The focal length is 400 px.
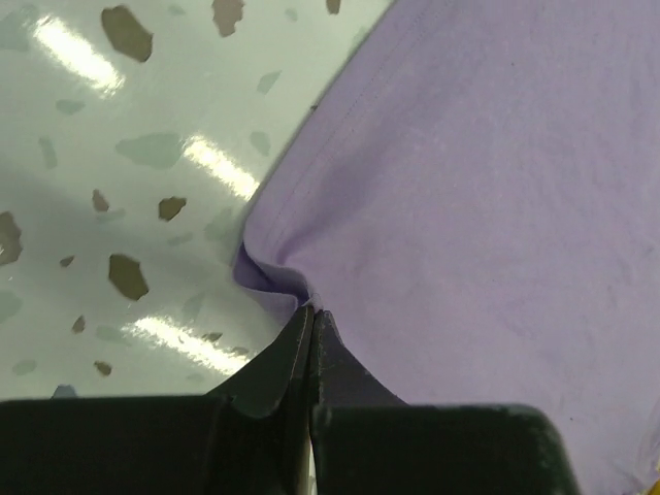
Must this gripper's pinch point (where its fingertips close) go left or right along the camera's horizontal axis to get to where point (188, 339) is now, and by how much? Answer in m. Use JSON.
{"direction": "left", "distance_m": 0.059}

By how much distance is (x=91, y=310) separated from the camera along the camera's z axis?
0.521 feet

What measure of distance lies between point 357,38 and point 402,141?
54 millimetres

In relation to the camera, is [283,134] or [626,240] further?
[626,240]

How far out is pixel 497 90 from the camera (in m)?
0.229

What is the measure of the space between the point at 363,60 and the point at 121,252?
0.455 feet

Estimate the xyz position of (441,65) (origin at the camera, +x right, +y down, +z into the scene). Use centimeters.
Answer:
(5.5, -9.7, 20.9)

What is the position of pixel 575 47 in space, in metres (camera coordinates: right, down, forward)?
(0.150, -0.127, 0.248)

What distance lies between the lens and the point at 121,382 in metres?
0.170

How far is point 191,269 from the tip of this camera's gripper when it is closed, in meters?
0.063

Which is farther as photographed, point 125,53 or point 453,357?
point 453,357

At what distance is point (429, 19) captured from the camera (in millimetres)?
202

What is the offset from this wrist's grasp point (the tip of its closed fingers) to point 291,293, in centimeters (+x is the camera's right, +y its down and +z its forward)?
(-1.4, -0.4, 4.5)

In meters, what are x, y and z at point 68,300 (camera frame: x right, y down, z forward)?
(-0.104, 0.019, 0.154)

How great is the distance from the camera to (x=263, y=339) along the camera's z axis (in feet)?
0.657

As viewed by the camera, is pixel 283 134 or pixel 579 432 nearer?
pixel 283 134

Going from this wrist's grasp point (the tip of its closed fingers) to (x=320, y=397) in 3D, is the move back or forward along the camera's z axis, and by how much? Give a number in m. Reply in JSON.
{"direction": "back", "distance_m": 0.073}

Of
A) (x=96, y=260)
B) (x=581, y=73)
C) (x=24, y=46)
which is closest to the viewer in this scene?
(x=24, y=46)

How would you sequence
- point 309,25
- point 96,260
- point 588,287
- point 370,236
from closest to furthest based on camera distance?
point 96,260 < point 309,25 < point 370,236 < point 588,287

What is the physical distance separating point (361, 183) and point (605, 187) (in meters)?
0.218

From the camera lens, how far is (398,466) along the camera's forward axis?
30 millimetres

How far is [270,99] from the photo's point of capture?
175 mm

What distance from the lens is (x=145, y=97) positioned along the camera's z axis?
15.1cm

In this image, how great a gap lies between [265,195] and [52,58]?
90mm

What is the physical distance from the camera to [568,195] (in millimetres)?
287

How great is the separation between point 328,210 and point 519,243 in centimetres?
15.0

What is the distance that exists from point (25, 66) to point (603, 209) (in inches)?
14.18
